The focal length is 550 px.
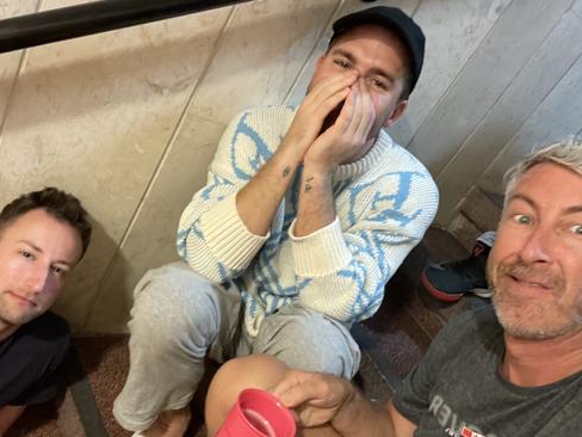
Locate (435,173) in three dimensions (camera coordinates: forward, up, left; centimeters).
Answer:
(180, 14, -46)

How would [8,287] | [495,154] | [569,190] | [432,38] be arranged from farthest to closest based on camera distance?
[495,154]
[432,38]
[8,287]
[569,190]

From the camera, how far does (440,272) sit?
1558 mm

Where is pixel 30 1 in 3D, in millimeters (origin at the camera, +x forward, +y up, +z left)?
(874, 351, 423)

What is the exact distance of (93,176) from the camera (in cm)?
117

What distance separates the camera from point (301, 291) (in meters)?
1.16

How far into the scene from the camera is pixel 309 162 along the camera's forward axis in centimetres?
108

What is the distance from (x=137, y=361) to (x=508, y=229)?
2.34ft

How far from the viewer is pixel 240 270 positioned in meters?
1.14

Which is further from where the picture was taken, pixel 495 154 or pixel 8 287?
pixel 495 154

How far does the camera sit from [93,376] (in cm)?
138

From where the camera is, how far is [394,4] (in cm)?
123

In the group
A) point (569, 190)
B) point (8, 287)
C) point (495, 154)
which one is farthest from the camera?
point (495, 154)

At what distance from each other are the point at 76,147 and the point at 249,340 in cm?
57

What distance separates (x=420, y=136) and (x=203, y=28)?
2.63 feet

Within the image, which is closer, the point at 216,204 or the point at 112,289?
the point at 216,204

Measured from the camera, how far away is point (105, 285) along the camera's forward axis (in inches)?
55.1

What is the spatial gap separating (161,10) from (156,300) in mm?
530

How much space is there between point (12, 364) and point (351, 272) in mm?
736

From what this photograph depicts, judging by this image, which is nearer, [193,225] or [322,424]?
[322,424]

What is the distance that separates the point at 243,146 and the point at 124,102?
0.27 m

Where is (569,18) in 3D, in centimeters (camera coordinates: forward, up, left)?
(156, 55, -76)

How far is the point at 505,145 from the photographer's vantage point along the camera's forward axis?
183 centimetres
